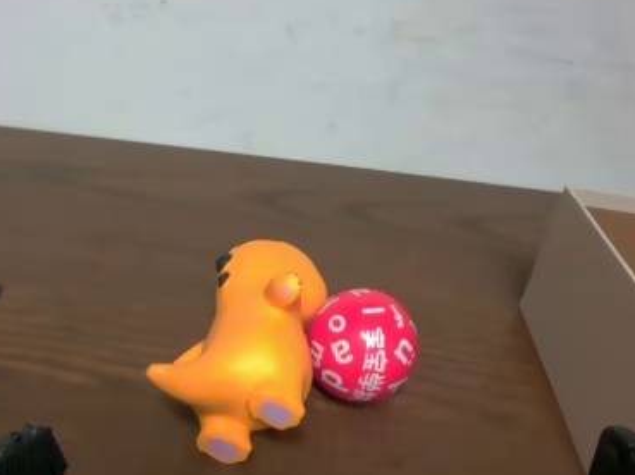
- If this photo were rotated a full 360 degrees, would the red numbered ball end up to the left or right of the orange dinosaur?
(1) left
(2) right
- 2
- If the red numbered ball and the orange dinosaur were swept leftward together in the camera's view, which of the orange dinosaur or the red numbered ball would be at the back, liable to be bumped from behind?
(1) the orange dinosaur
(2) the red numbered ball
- 2
